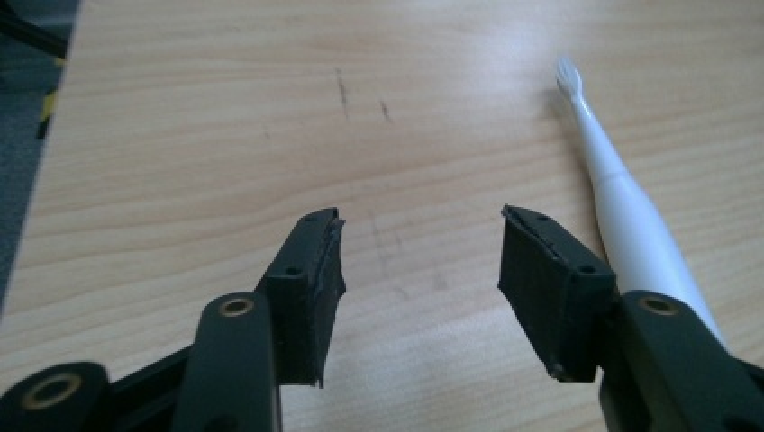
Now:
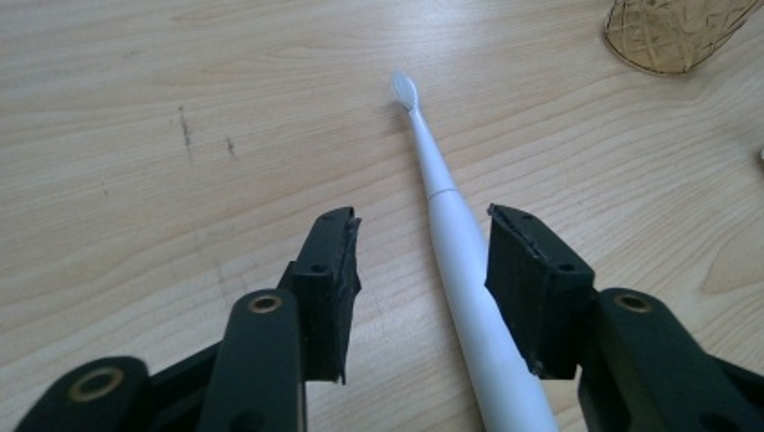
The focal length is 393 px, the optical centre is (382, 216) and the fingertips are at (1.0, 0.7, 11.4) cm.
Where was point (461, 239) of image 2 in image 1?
[639, 226]
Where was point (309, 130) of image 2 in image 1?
[462, 105]
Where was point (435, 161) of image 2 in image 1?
[604, 146]
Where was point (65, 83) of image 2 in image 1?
[236, 38]
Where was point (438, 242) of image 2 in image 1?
[609, 226]
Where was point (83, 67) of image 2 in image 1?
[252, 26]
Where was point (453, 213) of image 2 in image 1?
[629, 199]
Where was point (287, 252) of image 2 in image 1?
[440, 216]
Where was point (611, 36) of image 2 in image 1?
out of view
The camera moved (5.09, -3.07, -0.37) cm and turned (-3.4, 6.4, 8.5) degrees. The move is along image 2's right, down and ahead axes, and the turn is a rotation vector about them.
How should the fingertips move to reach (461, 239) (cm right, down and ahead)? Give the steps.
In image 1: (639, 226)
Lens distortion: small
Corrected for the turn = (639, 226) rotated by (3.4, -6.4, -8.5) degrees = (578, 170)
Shift in x = 578 - 461 = 117 px
Pixels from centre = 578 - 382 = 196 px
Depth = (focal length · move right - pixels from centre · move ahead) / shift = (393 · 5.09 - 196 · (-0.37)) / 117 = (2000.37 - (-72.52)) / 117 = 2072.89 / 117 = 17.7 cm
Right of the camera = (x - centre x) · depth / focal length = (461 - 382) · 17.7 / 393 = 3.6 cm
Down from the camera = (y - centre y) · depth / focal length = (239 - 216) · 17.7 / 393 = 1.0 cm
Offset = (right, down, depth) - fingertips = (3.6, 1.0, 17.7) - (1.0, 0.7, 11.4) = (2.6, 0.3, 6.3) cm
Between the fingers? no
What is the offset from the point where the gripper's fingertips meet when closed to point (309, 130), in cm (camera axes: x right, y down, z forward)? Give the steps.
In image 1: (462, 105)
Lens distortion: small
Corrected for the turn = (462, 105) rotated by (3.4, -6.4, -8.5) degrees = (399, 74)
Shift in x = 399 - 309 = 90 px
Pixels from centre = 399 - 382 = 17 px
Depth = (focal length · move right - pixels from centre · move ahead) / shift = (393 · 5.09 - 17 · (-0.37)) / 90 = (2000.37 - (-6.29)) / 90 = 2006.66 / 90 = 22.3 cm
Right of the camera = (x - centre x) · depth / focal length = (309 - 382) · 22.3 / 393 = -4.1 cm
Down from the camera = (y - centre y) · depth / focal length = (130 - 216) · 22.3 / 393 = -4.9 cm
Offset = (right, down, depth) - fingertips = (-4.1, -4.9, 22.3) - (1.0, 0.7, 11.4) = (-5.1, -5.6, 10.9) cm
Between the fingers? no
